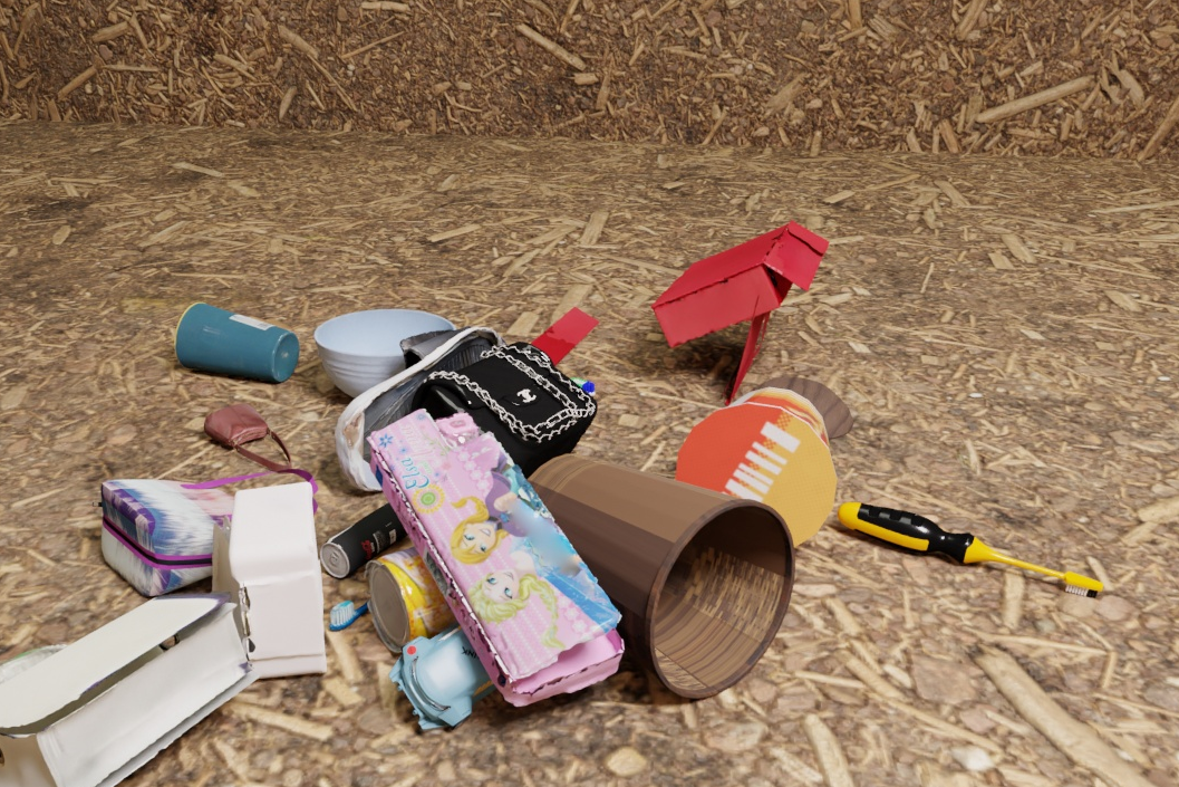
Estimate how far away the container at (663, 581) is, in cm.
71.2
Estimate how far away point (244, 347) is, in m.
1.117
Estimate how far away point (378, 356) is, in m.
1.065
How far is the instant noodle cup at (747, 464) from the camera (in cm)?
86.2
